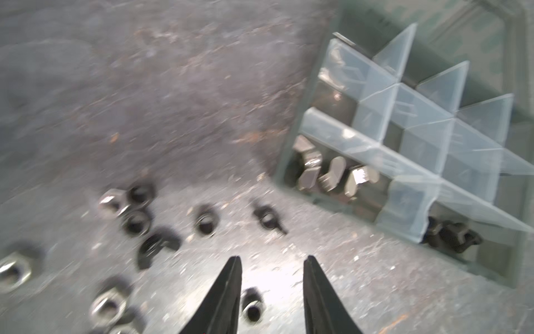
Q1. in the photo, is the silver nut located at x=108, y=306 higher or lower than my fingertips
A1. lower

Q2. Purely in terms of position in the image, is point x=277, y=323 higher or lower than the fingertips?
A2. lower

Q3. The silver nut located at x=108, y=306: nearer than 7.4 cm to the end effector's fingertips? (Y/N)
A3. N

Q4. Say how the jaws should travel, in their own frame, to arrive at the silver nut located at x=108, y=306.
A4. 14.0 cm to the left; 9.0 cm down; 2.9 cm forward

